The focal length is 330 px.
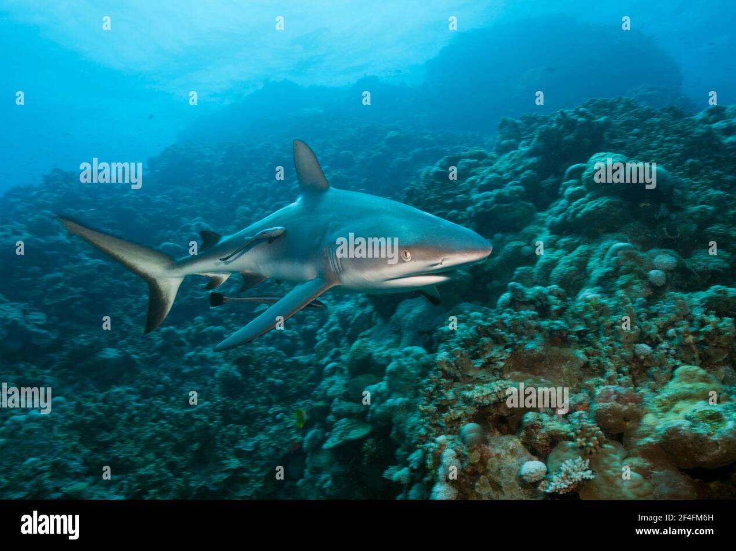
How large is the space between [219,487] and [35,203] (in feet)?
72.9

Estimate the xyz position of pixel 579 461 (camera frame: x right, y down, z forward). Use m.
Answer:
(1.57, 1.39, 2.46)

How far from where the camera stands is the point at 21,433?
524cm

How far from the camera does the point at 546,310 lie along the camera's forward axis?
4.46 m

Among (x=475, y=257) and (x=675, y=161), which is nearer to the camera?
(x=475, y=257)

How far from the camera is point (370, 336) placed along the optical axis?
7102 millimetres

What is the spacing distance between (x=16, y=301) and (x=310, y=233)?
11.8 m

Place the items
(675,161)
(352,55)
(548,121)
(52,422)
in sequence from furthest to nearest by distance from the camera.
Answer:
1. (352,55)
2. (548,121)
3. (675,161)
4. (52,422)

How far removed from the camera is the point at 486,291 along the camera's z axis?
6.49m

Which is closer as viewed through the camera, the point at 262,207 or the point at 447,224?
the point at 447,224

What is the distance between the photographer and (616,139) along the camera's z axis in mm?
9913

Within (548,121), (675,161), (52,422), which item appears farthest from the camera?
(548,121)

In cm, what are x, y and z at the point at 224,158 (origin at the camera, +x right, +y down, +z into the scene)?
(-1297, -1064, 2991)

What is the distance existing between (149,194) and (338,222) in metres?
24.6

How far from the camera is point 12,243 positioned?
12124mm

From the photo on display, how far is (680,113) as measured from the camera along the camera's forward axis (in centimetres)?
1128

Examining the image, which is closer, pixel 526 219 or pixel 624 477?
pixel 624 477

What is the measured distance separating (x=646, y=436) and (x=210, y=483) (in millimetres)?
5546

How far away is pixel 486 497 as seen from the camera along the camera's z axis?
266 centimetres

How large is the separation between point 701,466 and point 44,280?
15608mm

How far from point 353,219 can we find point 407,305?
3.45 m

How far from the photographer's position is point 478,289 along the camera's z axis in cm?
661

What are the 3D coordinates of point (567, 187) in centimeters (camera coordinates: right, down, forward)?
(434, -192, 721)
